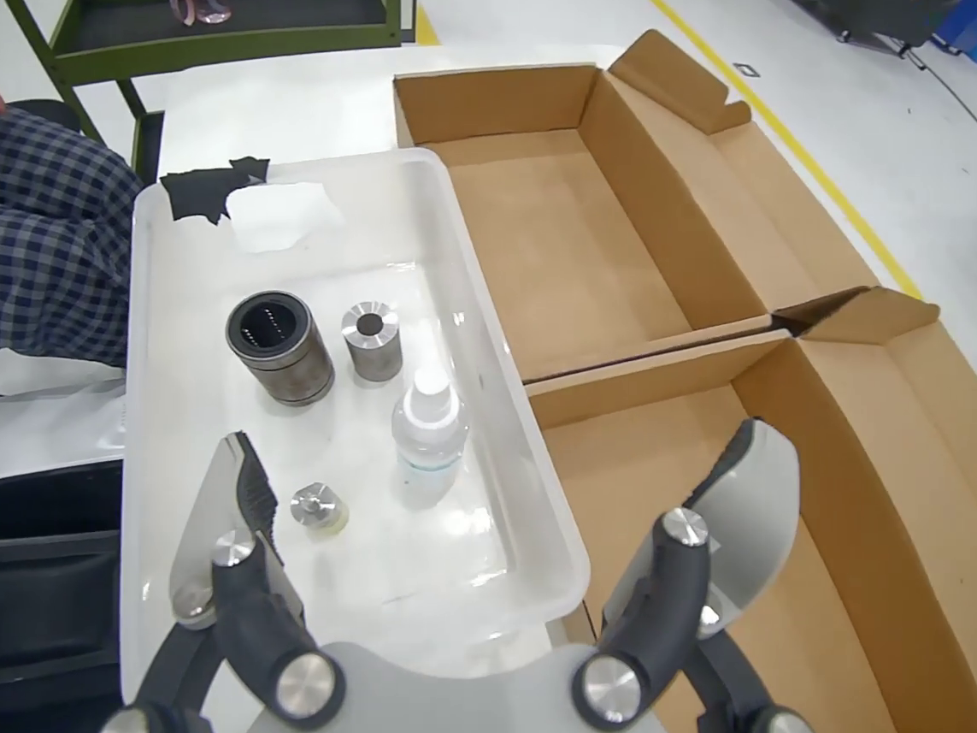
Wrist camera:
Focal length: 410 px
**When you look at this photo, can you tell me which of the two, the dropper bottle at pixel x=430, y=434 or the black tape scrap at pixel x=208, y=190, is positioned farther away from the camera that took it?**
Probably the black tape scrap.

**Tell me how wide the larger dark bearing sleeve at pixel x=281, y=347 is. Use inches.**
I'd estimate 1.9 inches.

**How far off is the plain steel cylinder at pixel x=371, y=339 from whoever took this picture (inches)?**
10.8 inches.

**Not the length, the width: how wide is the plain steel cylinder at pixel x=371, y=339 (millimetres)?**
Around 35 millimetres, I'd say.

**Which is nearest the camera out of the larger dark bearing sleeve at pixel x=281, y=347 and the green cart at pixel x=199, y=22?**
Going with the larger dark bearing sleeve.

